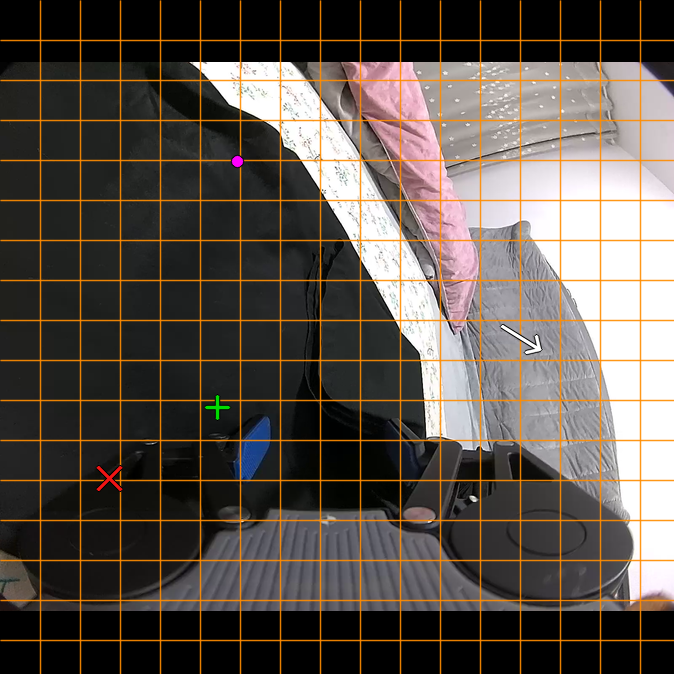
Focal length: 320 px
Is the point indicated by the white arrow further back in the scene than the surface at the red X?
yes
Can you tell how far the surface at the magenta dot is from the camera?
16.6cm
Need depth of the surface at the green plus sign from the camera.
13.7cm
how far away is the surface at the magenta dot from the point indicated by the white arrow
134.7cm
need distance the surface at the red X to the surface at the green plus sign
7.3cm
